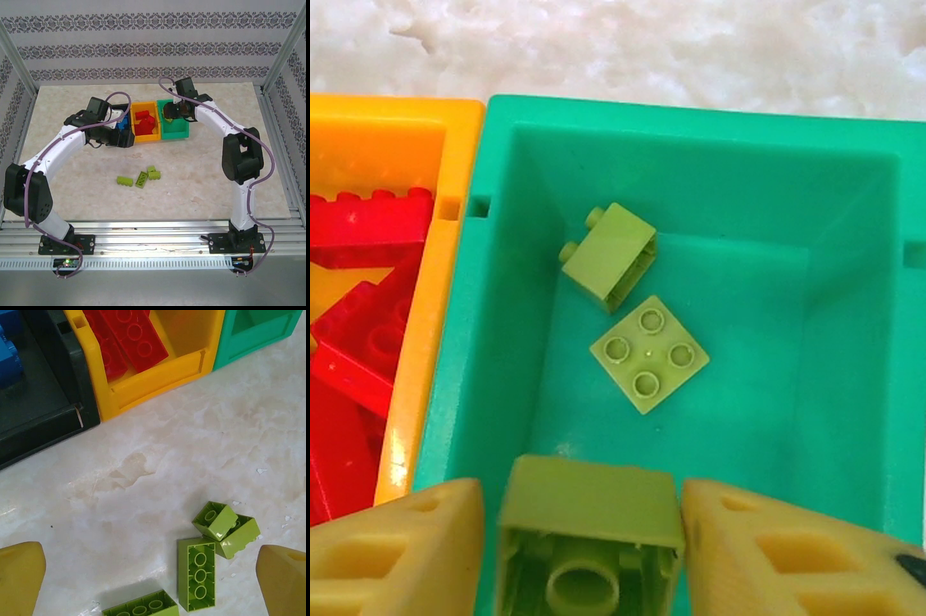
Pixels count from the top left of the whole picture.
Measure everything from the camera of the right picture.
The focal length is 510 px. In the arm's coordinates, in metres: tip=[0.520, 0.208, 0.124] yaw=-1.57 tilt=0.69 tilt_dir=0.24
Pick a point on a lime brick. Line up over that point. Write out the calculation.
Lime brick: pixel (590, 506)
Going straight down, the gripper lands at: (582, 504)
Gap right in the picture: about 0.003 m
Gap up in the picture: about 0.002 m
Picture right, in the arm's axes = (cos(yaw), sin(yaw)) = (cos(-1.57), sin(-1.57)) = (0.001, -1.000)
Picture up, in the arm's axes = (-sin(yaw), cos(yaw)) = (1.000, 0.001)
Move = gap right * picture right + gap up * picture up = 0.003 * (0.001, -1.000) + 0.002 * (1.000, 0.001) = (0.002, -0.003) m
Target = tip + move = (0.520, 0.208) + (0.002, -0.003) = (0.522, 0.205) m
Distance to move = sqrt(0.002^2 + (-0.003)^2) = 0.004 m
Already lined up (within 0.02 m)? 0.004 < 0.02, so yes
